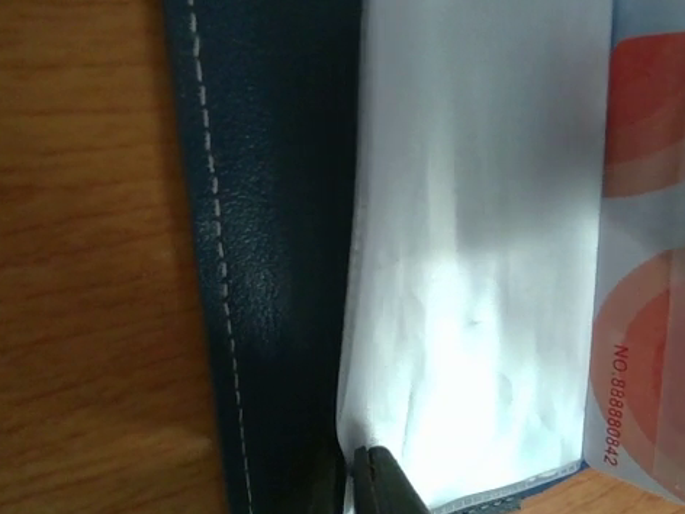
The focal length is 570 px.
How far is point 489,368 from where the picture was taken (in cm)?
10.1

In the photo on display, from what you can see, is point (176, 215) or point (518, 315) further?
point (518, 315)

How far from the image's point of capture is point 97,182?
0.075 meters

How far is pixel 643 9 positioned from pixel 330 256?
6.6 centimetres

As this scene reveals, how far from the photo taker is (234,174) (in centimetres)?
8.2

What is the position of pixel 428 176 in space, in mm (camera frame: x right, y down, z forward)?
(13, -12, 89)

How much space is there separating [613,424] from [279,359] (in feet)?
0.223

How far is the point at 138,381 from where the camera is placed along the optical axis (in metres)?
0.082

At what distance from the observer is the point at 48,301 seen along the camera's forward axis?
0.075 m

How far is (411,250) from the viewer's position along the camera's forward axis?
0.090m

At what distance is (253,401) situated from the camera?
0.089 meters

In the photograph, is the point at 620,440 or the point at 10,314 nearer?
the point at 10,314

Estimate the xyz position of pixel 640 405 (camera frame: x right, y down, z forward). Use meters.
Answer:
(0.056, 0.028, 0.105)

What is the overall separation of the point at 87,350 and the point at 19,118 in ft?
0.105

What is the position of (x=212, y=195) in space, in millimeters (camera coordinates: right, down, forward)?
(-19, -9, 81)

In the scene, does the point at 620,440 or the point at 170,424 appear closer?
the point at 170,424

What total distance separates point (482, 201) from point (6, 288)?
0.071 m

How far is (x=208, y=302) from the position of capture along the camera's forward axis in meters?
0.084

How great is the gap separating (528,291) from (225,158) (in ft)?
0.189

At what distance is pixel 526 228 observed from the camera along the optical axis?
3.88 inches

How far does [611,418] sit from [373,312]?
0.185 ft
